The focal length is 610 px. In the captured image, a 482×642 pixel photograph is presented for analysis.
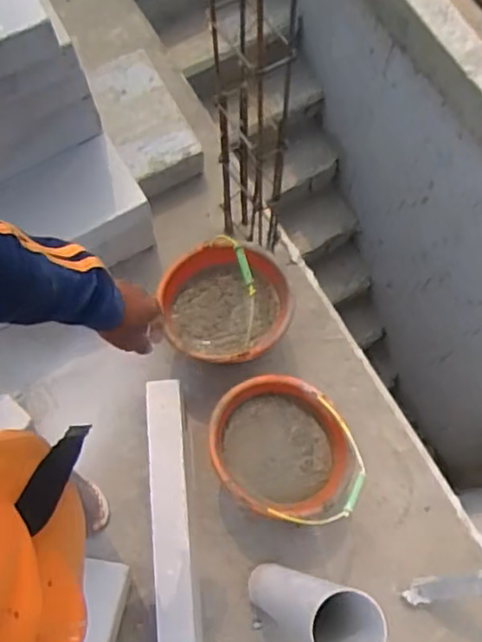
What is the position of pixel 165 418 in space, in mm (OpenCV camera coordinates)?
(-169, 221, 1358)

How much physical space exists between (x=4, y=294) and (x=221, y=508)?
994mm

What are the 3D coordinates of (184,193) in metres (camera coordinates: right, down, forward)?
(-0.152, -0.337, 1.659)

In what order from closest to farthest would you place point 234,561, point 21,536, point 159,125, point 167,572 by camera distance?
point 21,536, point 167,572, point 234,561, point 159,125

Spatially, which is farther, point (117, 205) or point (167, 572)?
point (117, 205)

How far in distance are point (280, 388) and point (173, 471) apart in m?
0.295

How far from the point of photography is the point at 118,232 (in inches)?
55.79

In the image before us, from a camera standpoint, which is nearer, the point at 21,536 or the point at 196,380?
the point at 21,536

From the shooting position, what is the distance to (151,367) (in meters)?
1.480

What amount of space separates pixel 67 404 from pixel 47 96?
684 millimetres

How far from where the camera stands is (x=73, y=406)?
1.450m

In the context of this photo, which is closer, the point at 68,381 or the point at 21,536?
the point at 21,536

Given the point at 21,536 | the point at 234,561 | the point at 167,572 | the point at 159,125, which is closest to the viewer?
the point at 21,536

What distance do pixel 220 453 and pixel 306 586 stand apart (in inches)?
12.54

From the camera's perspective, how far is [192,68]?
108.57 inches

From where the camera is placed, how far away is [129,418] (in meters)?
1.453

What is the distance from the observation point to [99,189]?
4.364ft

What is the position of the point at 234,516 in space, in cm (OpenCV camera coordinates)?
(-1.7, 44.6, 136.6)

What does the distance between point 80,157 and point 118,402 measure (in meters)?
0.563

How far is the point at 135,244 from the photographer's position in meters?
1.508

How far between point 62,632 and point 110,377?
0.944 meters

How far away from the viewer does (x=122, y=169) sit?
1.342m

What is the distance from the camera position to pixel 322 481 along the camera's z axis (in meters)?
1.256
